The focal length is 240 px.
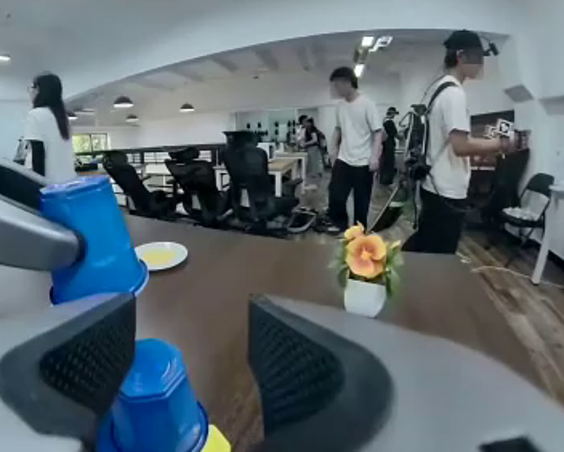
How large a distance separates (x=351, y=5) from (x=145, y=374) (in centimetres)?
301.3

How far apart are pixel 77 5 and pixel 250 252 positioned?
450.7cm

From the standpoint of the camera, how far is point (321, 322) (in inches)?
3.08

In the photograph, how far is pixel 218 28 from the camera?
7.261ft

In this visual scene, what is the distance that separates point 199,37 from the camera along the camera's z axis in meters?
2.285

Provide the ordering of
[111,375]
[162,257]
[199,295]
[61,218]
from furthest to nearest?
[162,257], [199,295], [61,218], [111,375]

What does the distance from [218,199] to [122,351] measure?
217.3 cm

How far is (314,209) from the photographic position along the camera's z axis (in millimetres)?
3433

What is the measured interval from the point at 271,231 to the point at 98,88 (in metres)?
3.715

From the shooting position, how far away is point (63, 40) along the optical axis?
2.374m

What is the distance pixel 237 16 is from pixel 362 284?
304.3 centimetres

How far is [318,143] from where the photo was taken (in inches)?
181.60

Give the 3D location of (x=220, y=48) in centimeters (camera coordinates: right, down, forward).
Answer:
(-59.5, -206.1, 231.1)

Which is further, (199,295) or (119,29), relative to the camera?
(119,29)

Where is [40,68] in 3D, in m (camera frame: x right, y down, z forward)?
(-4.856, -3.266, 2.666)

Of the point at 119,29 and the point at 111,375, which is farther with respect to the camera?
the point at 119,29

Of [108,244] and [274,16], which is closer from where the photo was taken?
[108,244]

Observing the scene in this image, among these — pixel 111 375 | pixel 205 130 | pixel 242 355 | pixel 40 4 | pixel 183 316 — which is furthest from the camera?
pixel 205 130

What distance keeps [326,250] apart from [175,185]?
1.983 m

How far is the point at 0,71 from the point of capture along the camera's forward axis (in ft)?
6.408

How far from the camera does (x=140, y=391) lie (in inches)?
4.19

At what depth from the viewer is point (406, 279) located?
1.776ft

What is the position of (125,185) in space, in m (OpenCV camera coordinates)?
(-1.410, -0.345, 1.877)
